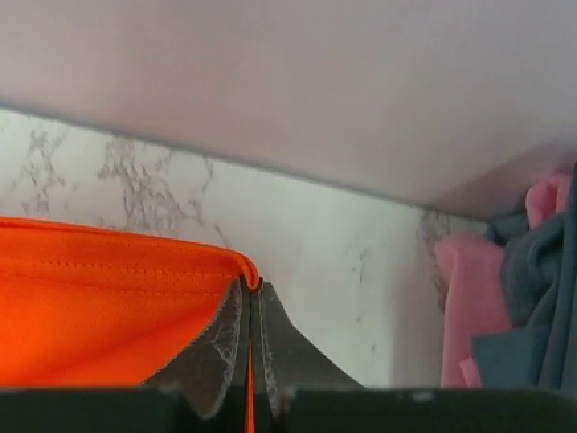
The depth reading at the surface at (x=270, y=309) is 12 cm.
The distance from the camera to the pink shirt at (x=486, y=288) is 23 cm.
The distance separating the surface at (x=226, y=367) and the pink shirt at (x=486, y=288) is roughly 18 cm.
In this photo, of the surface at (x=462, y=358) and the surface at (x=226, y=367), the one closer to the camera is the surface at (x=226, y=367).
